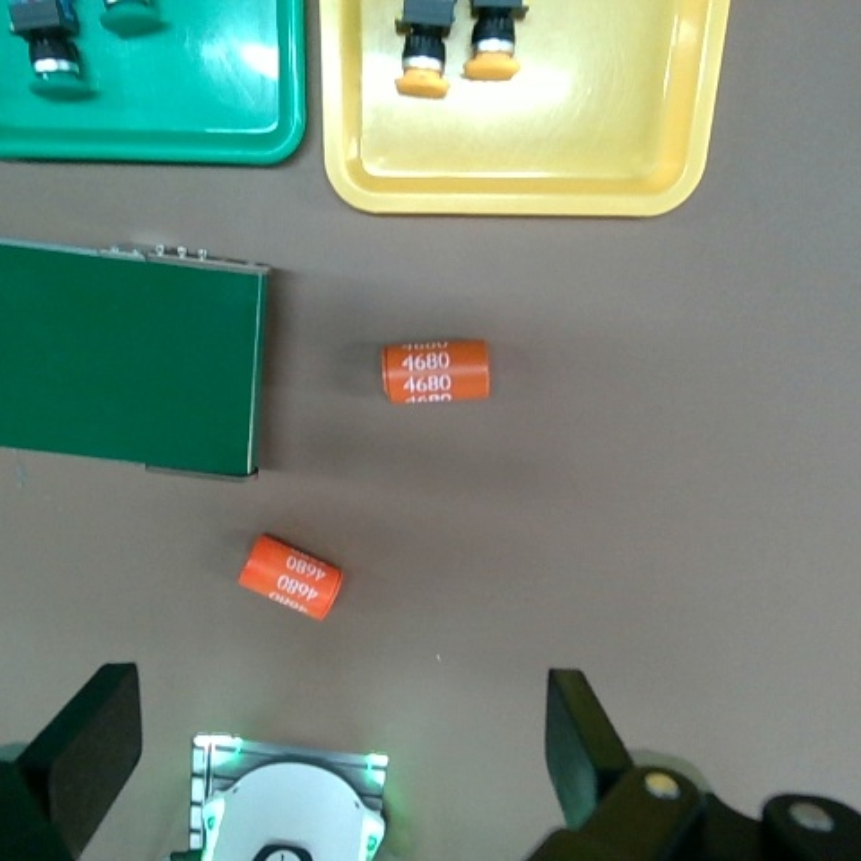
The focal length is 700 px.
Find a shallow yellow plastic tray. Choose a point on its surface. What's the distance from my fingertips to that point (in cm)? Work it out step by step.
Where the fingertips would meet: pixel (349, 686), depth ≈ 16.4 cm
Shallow yellow plastic tray: pixel (596, 130), depth ≈ 49.8 cm
Ahead = object depth − fingertip depth = 49.8 − 16.4 = 33.4 cm
Right of the fingertips ≈ 15.6 cm
Down from the fingertips ≈ -27.9 cm
Straight-line distance = √(ahead² + right² + down²) = √(33.4² + 15.6² + (-27.9)²) = 46.2 cm
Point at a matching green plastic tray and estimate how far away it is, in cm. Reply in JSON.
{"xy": [205, 88], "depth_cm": 49.3}
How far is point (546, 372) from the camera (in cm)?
56.1
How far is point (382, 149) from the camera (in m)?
0.505
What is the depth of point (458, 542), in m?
0.617
